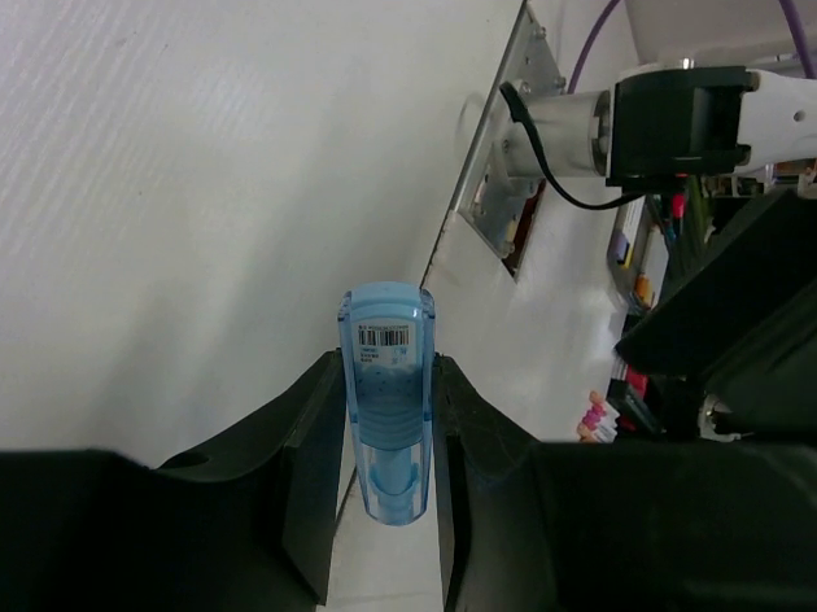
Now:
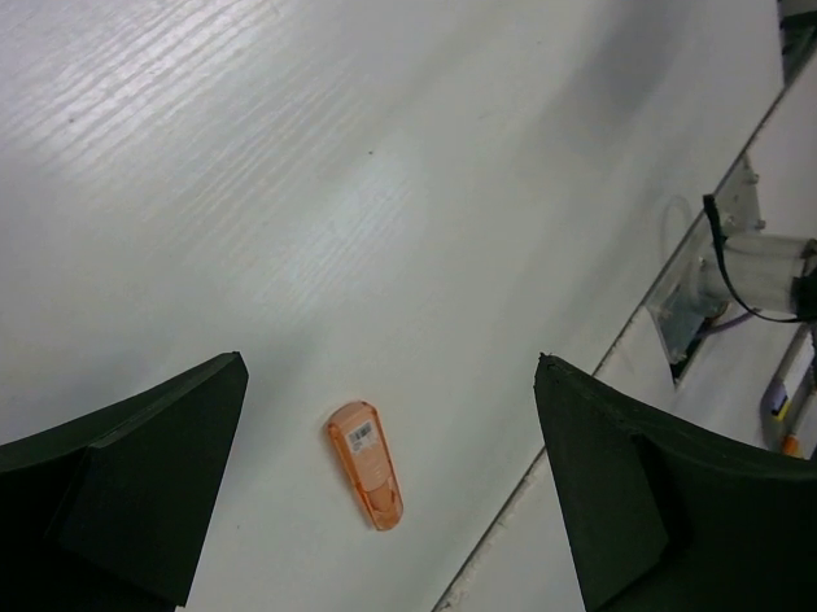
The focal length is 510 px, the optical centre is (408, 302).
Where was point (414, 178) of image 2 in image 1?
[40, 161]
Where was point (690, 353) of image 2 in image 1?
[521, 238]
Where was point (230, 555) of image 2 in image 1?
out of view
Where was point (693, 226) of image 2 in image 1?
[487, 105]
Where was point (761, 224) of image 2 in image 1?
[562, 82]
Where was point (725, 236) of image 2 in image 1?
[526, 111]
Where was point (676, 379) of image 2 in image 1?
[514, 269]
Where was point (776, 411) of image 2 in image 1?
[621, 260]
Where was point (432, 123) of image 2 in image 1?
[35, 74]
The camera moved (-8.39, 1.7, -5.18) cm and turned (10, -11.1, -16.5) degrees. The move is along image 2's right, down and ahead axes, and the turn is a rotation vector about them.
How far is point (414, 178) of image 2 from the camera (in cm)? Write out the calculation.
In image 1: (40, 161)
Lens distortion: small
Without the rotation = (40, 161) rotated by (-10, 11.1, 16.5) degrees = (218, 190)
Disparity in x = 218 - 414 = -196 px
Pixels from centre = 218 - 408 = -190 px
Depth = (focal length · move right - pixels from centre · move ahead) / disparity = (510 · (-8.39) - (-190) · (-5.18)) / (-196) = (-4278.9 - 984.2) / (-196) = -5263.1 / (-196) = 26.9 cm
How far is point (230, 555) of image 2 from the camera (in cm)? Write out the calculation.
In image 1: out of view, so can't triangulate
Estimated depth ≈ 24.3 cm
